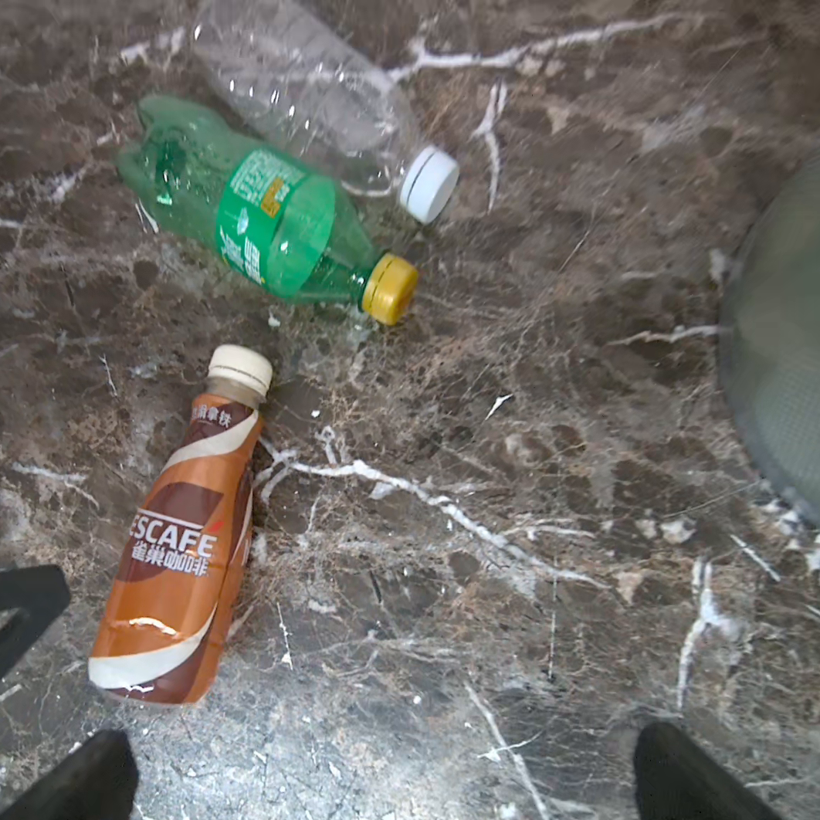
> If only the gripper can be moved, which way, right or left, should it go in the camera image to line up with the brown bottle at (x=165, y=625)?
left
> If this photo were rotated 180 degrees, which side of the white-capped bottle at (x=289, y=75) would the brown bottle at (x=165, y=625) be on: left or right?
right
